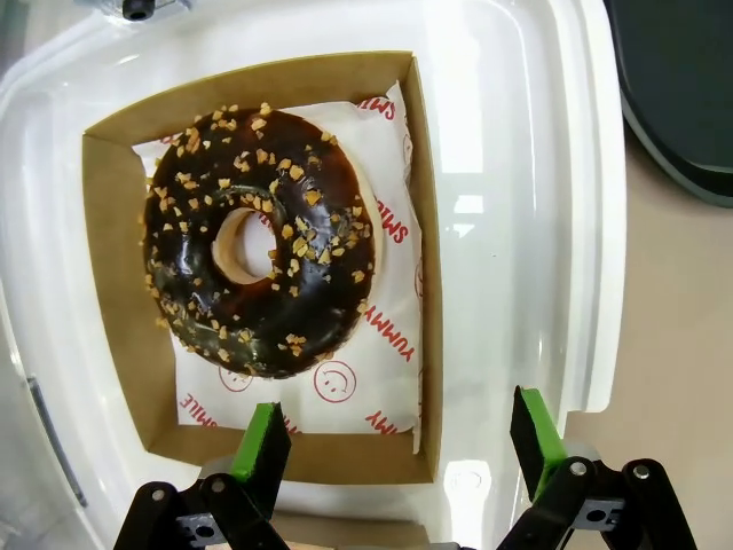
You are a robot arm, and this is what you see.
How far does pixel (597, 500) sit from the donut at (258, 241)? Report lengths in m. ~0.146 m
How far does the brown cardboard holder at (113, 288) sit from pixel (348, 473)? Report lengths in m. ~0.123 m
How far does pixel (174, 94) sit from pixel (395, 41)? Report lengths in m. ~0.082 m
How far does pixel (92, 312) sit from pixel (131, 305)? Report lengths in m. ~0.051 m
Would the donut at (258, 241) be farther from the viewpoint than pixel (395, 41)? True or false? True
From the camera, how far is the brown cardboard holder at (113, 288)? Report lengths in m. ~0.149 m
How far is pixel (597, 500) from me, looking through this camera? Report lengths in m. ~0.084 m
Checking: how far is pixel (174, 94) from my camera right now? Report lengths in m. ~0.122 m
